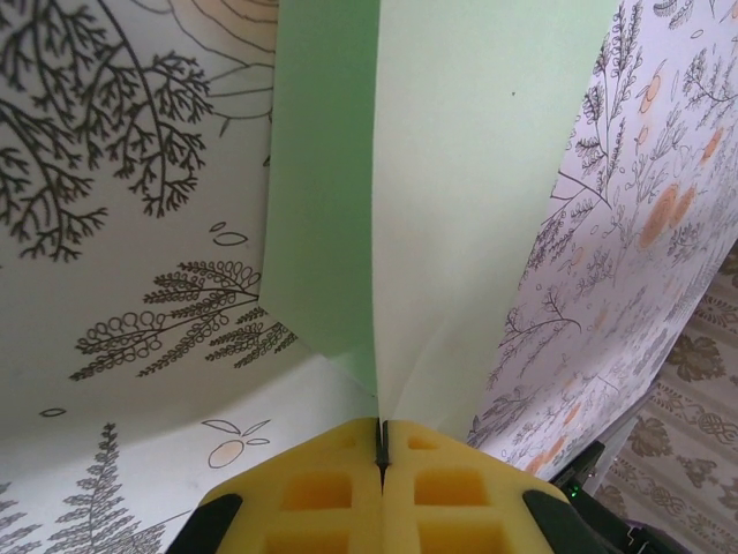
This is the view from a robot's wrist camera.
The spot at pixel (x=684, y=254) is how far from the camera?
35 centimeters

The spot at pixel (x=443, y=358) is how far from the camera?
12 centimeters

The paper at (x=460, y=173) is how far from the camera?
10 centimeters

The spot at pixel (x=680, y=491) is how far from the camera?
62 centimeters

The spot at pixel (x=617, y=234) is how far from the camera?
22 centimeters

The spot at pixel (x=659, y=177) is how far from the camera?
22 centimeters

